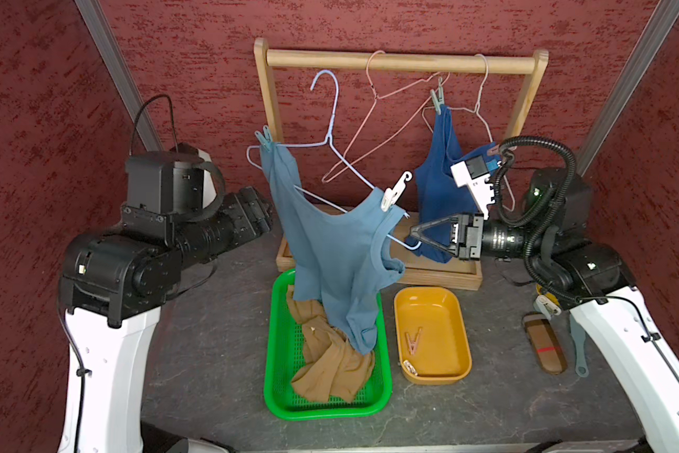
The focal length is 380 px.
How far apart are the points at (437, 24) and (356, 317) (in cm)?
66.6
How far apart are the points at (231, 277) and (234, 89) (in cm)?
49.9
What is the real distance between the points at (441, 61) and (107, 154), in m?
0.760
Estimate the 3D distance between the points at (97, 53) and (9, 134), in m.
0.329
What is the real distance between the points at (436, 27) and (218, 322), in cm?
87.1
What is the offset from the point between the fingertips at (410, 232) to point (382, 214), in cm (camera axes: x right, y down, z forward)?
-4.1, -3.0, 2.3
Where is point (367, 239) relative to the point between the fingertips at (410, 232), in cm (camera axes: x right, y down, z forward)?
-6.2, 0.9, 6.1
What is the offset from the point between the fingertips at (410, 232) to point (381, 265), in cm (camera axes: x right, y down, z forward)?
-3.6, 5.3, 10.4
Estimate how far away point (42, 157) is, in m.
0.688
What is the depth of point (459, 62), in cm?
70.6
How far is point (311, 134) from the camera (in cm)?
103.2
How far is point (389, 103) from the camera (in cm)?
95.9
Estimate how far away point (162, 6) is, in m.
0.799
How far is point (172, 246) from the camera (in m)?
0.375
